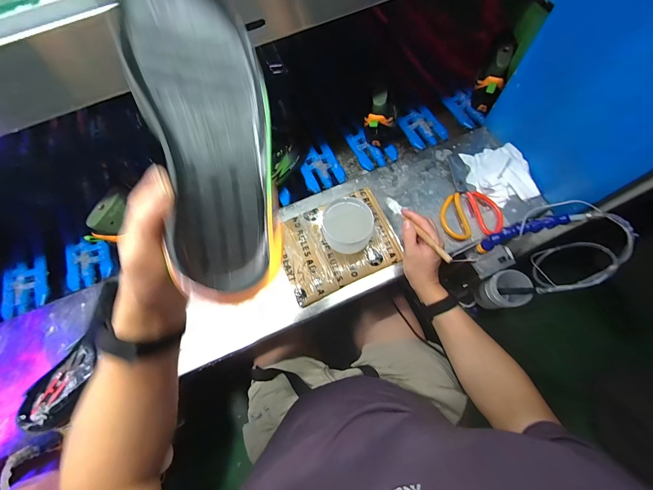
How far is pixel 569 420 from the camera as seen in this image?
4.870 feet

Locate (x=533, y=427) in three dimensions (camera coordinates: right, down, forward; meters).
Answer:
(0.256, 0.225, 0.350)

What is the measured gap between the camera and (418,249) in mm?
498

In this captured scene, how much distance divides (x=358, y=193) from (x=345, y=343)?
0.693 meters

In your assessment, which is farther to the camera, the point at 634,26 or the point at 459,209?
the point at 459,209

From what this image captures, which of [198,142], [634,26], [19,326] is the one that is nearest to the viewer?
[198,142]

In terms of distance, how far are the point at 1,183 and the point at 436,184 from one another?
42.72 inches

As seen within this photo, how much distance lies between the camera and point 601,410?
1392mm

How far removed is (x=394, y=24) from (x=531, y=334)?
161.8cm

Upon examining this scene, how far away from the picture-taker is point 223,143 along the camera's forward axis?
231mm

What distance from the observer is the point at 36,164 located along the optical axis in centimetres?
78.0

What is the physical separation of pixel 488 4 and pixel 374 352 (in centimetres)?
86.7

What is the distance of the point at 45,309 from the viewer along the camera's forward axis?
1.912 ft

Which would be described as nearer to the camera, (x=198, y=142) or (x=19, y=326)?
(x=198, y=142)

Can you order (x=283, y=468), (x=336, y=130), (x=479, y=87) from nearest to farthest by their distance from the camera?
(x=283, y=468) → (x=479, y=87) → (x=336, y=130)

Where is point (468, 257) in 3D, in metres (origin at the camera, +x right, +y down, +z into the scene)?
(0.323, 0.027, 0.645)

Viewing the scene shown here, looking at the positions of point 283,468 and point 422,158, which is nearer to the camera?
point 283,468

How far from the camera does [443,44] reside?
0.797 m

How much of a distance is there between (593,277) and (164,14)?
2.378 feet

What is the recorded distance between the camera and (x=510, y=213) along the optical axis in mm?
608

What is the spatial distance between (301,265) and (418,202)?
11.38 inches

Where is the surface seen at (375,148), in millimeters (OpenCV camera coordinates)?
(123, -242, 716)

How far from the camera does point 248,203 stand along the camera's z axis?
0.239 meters
